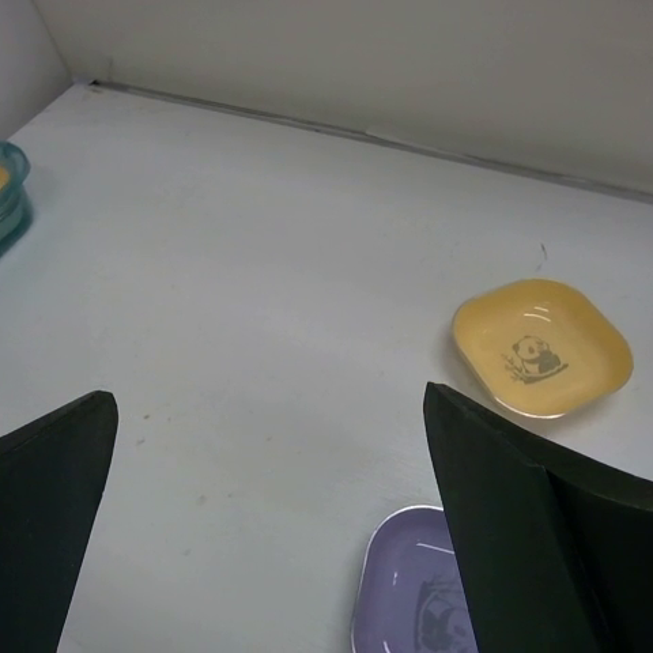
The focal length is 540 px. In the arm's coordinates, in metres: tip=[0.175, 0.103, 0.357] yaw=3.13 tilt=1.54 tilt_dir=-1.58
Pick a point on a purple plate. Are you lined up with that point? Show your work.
Purple plate: pixel (411, 608)
Where the gripper would land if lowered straight down: (333, 623)
Offset right in the picture ≈ 0.061 m
Offset up in the picture ≈ 0.008 m
Picture right, in the arm's axes = (cos(yaw), sin(yaw)) = (cos(3.13), sin(3.13)) = (-1.000, 0.012)
Picture up, in the arm's axes = (-sin(yaw), cos(yaw)) = (-0.012, -1.000)
Move = offset right × picture right + offset up × picture up = 0.061 × (-1.000, 0.012) + 0.008 × (-0.012, -1.000) = (-0.061, -0.007) m
Target = tip + move = (0.175, 0.103) + (-0.061, -0.007) = (0.114, 0.096) m
Distance to move = √((-0.061)² + (-0.007)²) = 0.061 m
Lined up (within 0.02 m)? 0.061 ≥ 0.02, so no
